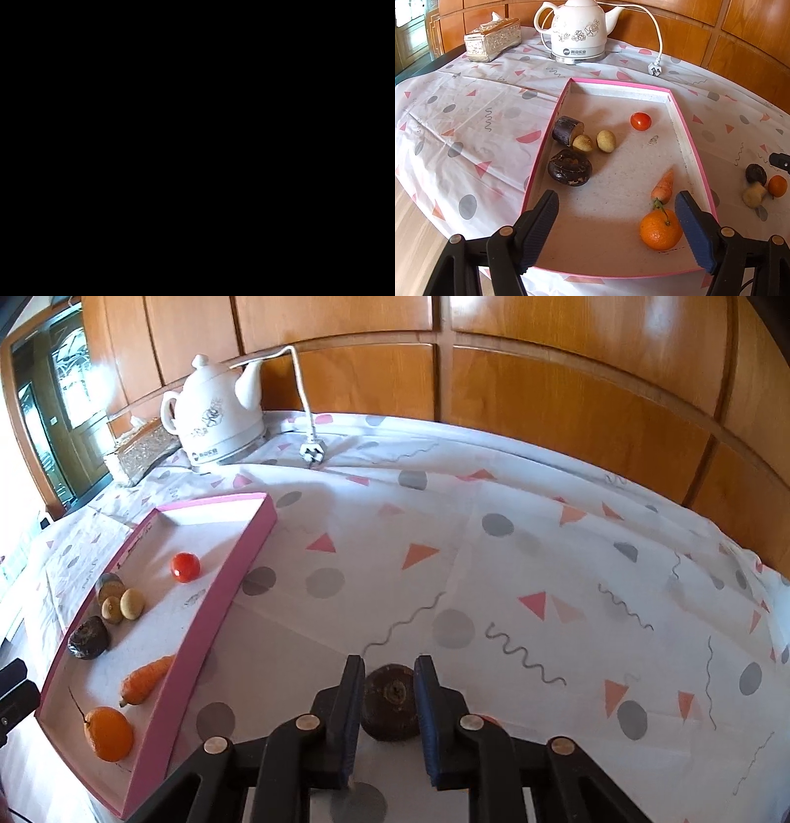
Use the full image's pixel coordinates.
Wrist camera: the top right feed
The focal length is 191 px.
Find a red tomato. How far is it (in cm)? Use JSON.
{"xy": [641, 121], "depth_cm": 27.4}
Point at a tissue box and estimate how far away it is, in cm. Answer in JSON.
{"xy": [492, 39], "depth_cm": 40.9}
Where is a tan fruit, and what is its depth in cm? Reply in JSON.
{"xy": [754, 196], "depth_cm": 21.2}
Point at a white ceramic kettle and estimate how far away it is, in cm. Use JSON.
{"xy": [578, 27], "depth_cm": 38.1}
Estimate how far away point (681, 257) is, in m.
0.161
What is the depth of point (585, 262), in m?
0.149
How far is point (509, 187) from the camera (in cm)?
19.1
